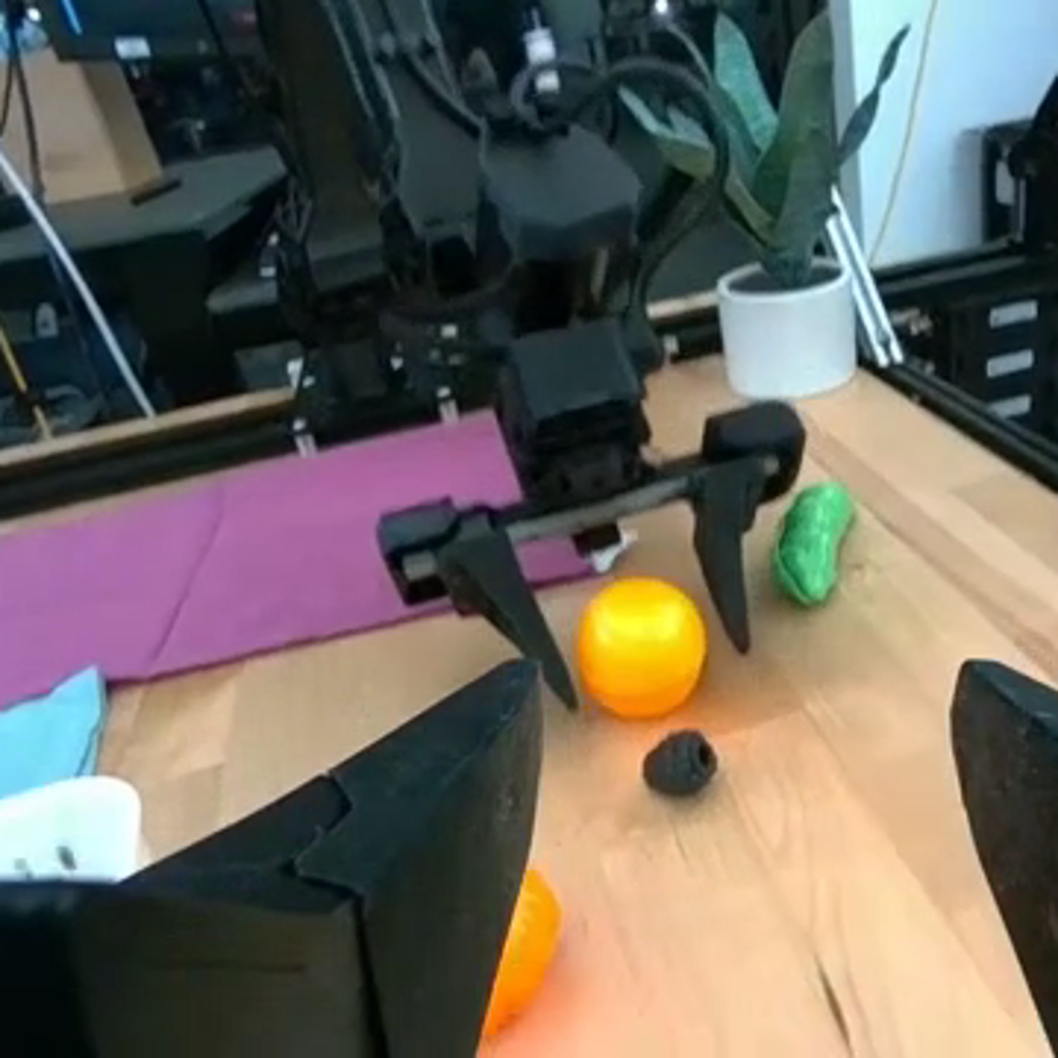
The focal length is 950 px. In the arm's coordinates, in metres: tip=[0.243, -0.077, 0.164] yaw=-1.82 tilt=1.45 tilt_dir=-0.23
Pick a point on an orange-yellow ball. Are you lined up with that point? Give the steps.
Orange-yellow ball: pixel (645, 630)
Spot straight below the gripper: below the picture
Offset right in the picture ≈ -0.040 m
Offset up in the picture ≈ 0.230 m
Picture right, in the arm's axes = (cos(yaw), sin(yaw)) = (cos(-1.82), sin(-1.82)) = (-0.247, -0.969)
Picture up, in the arm's axes = (-sin(yaw), cos(yaw)) = (0.969, -0.247)
Move = offset right × picture right + offset up × picture up = -0.040 × (-0.247, -0.969) + 0.230 × (0.969, -0.247) = (0.233, -0.018) m
Goal = tip + move = (0.243, -0.077) + (0.233, -0.018) = (0.476, -0.095) m
Length of the move = √(0.233² + (-0.018)²) = 0.234 m
Lined up (within 0.02 m)? 0.234 ≥ 0.02, so no
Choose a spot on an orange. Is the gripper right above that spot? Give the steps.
Orange: pixel (539, 938)
Spot straight below the gripper: below the picture
Offset right in the picture ≈ -0.070 m
Offset up in the picture ≈ 0.102 m
Picture right, in the arm's axes = (cos(yaw), sin(yaw)) = (cos(-1.82), sin(-1.82)) = (-0.247, -0.969)
Picture up, in the arm's axes = (-sin(yaw), cos(yaw)) = (0.969, -0.247)
Move = offset right × picture right + offset up × picture up = -0.070 × (-0.247, -0.969) + 0.102 × (0.969, -0.247) = (0.116, 0.043) m
Goal = tip + move = (0.243, -0.077) + (0.116, 0.043) = (0.359, -0.034) m
Length of the move = √(0.116² + 0.043²) = 0.124 m
Lined up (within 0.02 m)? 0.124 ≥ 0.02, so no
